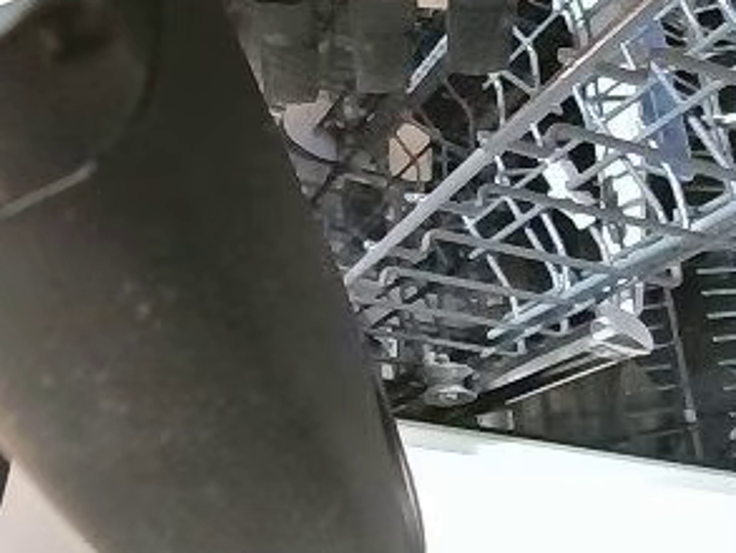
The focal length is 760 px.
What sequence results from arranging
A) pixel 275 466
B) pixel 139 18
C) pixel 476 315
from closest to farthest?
pixel 139 18, pixel 275 466, pixel 476 315

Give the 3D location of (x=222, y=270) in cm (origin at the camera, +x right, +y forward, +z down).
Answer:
(-1.3, 6.5, -0.1)

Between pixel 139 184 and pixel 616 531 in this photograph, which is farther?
pixel 616 531

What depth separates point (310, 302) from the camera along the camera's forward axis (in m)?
0.075

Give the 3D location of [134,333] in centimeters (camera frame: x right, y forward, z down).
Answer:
(-2.0, 6.4, 0.5)

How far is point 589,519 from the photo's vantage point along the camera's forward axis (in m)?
0.417

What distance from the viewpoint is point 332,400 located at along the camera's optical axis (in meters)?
0.079

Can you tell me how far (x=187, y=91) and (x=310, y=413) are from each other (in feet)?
0.115

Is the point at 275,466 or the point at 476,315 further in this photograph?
the point at 476,315

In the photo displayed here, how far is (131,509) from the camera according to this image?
0.076m

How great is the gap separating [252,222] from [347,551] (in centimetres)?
4.3

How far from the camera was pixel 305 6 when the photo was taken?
138 mm

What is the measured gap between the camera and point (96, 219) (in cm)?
5.7

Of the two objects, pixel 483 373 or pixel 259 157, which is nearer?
pixel 259 157

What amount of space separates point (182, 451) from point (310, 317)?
1.7cm

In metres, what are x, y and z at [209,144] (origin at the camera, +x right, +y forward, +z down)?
(-0.013, 0.060, -0.011)

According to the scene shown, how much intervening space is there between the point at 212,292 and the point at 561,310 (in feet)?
1.123

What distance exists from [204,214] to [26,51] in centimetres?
1.9

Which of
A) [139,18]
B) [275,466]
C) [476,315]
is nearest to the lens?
[139,18]

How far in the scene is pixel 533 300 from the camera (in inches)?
15.90

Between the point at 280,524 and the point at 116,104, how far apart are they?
0.159 feet

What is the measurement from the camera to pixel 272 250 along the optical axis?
0.225 feet

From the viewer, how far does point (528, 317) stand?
40.2 centimetres
